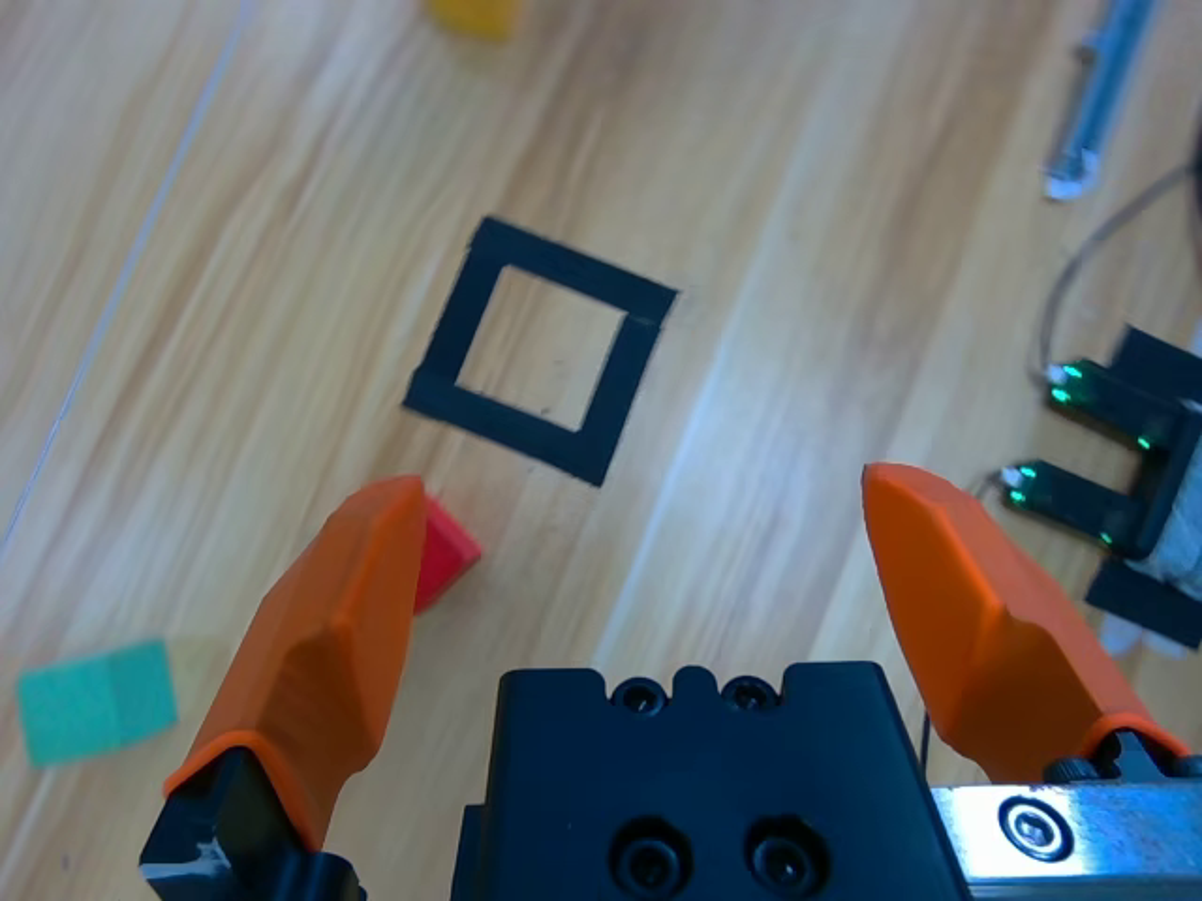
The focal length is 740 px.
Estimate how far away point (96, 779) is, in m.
0.344
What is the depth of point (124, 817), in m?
0.343
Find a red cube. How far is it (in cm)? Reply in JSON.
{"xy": [442, 556], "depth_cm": 30.8}
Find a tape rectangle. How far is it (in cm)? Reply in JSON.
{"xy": [539, 350], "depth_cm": 35.4}
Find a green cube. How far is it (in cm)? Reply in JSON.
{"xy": [98, 701], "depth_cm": 30.6}
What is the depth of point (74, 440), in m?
0.357
